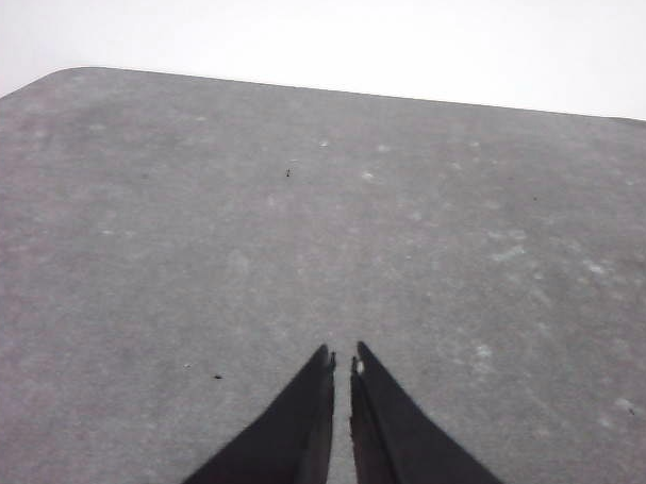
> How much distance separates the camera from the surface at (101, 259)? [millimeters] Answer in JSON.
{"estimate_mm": 334}
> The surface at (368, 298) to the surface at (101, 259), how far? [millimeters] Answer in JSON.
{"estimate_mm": 182}
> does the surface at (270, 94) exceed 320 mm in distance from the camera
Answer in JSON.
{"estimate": true}
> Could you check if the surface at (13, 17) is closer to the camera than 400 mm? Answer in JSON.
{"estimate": false}
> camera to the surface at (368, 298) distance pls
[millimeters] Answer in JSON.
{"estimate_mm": 318}
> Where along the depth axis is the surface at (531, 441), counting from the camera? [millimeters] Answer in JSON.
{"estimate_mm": 235}
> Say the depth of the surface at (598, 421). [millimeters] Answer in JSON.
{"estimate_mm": 248}
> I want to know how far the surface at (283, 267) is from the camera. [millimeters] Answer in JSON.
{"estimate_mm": 340}
